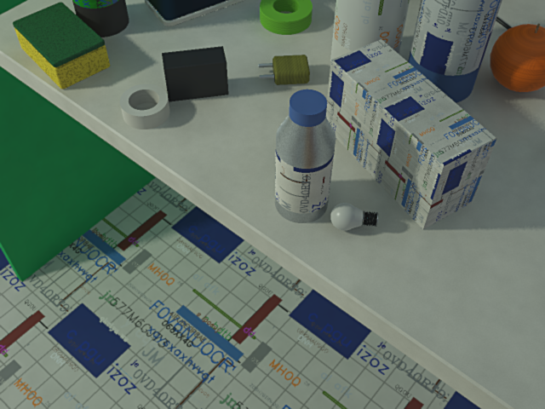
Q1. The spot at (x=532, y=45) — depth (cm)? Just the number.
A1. 66

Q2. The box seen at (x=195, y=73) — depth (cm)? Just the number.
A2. 67

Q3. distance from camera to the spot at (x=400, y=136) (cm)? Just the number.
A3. 56

